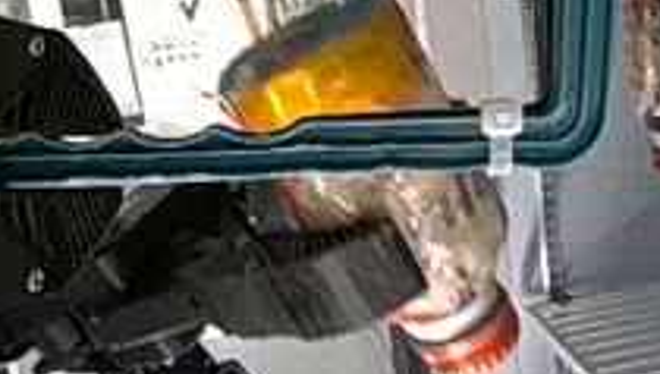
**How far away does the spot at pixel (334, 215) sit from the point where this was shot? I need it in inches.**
7.7 inches.

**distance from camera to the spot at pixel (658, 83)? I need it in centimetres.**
43.7 centimetres.

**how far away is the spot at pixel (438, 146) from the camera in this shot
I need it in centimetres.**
13.0 centimetres.

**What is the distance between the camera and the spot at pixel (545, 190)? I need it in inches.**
24.6 inches.

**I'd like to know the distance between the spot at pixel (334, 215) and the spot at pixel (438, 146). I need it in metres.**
0.071 metres.

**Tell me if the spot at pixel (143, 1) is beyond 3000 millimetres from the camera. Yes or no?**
No.

